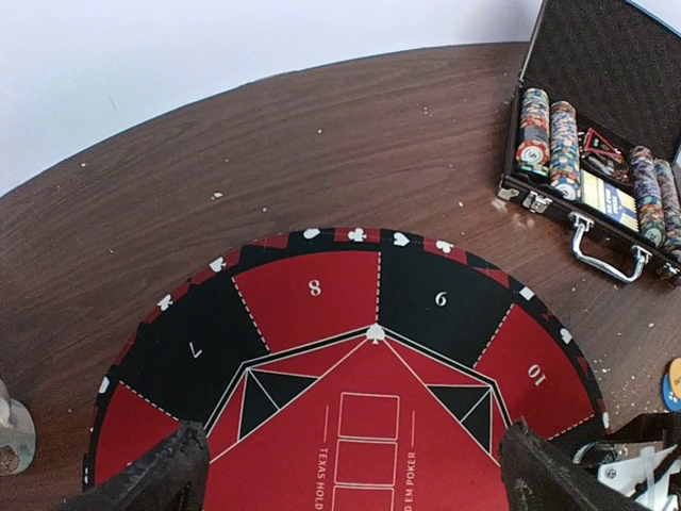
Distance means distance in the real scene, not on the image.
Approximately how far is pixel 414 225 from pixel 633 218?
0.287 meters

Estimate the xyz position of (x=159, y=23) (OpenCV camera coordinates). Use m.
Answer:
(-0.221, -0.279, 0.306)

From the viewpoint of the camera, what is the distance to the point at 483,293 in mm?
312

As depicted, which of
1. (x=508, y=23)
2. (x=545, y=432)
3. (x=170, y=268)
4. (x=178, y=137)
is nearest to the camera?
(x=545, y=432)

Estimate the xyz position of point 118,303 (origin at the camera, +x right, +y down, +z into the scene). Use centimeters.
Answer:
(-21.8, 3.5, 28.6)

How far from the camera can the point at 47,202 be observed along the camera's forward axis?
330 millimetres

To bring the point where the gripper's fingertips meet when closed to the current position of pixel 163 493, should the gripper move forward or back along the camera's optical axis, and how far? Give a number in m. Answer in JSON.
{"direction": "back", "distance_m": 0.026}

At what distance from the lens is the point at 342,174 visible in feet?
1.199

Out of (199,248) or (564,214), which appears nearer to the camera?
(199,248)

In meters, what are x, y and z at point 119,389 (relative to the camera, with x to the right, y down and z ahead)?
(-0.198, 0.105, 0.251)

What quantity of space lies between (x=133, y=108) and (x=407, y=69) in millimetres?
384

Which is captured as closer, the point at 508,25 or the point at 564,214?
the point at 564,214

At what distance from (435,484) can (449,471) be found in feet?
0.051

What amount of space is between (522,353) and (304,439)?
0.655ft

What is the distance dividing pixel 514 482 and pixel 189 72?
1.637 feet

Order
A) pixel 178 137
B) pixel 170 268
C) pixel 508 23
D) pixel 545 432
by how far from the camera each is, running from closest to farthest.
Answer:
pixel 545 432
pixel 170 268
pixel 178 137
pixel 508 23

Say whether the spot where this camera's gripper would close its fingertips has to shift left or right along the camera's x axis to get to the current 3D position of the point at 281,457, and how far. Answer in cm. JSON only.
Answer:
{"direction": "left", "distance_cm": 5.3}

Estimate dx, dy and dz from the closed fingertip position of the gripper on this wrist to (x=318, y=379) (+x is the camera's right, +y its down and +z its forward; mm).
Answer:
(-26, 36, 177)

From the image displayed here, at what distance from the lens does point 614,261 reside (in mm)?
342

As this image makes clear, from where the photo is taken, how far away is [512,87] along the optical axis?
18.60 inches

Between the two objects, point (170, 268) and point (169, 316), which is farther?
point (170, 268)

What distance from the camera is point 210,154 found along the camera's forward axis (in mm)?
369

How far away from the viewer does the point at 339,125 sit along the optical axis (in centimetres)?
39.9

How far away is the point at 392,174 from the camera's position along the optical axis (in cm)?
37.0

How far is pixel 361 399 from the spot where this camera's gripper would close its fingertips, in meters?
0.180

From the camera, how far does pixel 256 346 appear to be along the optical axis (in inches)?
10.97

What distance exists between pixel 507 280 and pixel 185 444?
0.309 meters
